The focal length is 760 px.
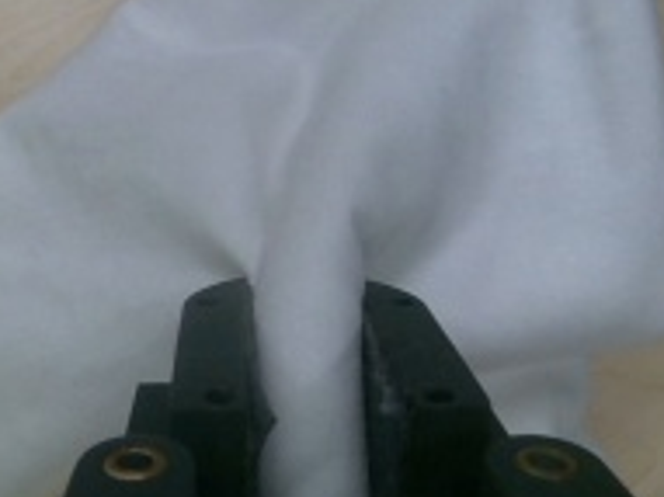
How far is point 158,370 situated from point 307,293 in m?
0.043

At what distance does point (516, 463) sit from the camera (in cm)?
7.2

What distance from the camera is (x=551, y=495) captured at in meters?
0.068

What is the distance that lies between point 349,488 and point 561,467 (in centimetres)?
2.4

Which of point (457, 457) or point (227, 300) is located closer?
point (457, 457)

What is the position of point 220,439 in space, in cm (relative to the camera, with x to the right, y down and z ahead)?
(-1.1, 1.9, 7.4)

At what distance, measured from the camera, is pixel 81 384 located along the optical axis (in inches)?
4.98

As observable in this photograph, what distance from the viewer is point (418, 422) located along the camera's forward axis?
74 millimetres

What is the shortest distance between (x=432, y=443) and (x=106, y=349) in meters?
0.070

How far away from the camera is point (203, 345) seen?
85 mm

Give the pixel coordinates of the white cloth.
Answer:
(359, 140)

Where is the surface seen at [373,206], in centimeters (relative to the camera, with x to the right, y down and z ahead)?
(0.5, -0.6, 10.6)

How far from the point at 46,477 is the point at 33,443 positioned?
12 mm

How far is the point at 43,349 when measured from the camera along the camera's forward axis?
12.6 centimetres

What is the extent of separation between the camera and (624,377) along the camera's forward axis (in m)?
0.193

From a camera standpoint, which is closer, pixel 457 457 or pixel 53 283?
pixel 457 457

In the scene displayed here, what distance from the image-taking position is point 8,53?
0.732 ft

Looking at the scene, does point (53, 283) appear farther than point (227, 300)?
Yes
